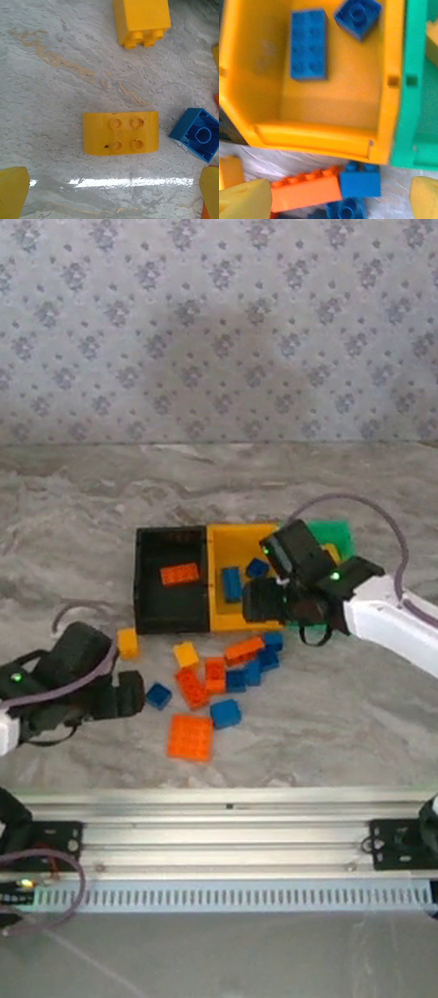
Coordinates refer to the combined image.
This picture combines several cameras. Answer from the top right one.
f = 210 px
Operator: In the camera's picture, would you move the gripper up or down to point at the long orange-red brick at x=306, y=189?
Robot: down
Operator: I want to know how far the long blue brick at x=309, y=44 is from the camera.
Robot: 18.9 cm
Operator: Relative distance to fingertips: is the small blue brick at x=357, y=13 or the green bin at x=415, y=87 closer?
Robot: the green bin
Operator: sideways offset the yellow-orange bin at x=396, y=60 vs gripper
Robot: right by 3.2 cm
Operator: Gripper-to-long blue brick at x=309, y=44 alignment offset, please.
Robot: left by 2.7 cm, up by 4.4 cm
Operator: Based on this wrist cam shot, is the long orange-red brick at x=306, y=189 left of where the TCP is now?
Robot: yes
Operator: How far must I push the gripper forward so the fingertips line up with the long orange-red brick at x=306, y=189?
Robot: 5.9 cm
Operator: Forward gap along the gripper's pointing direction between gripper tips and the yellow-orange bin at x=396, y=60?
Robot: 5.0 cm
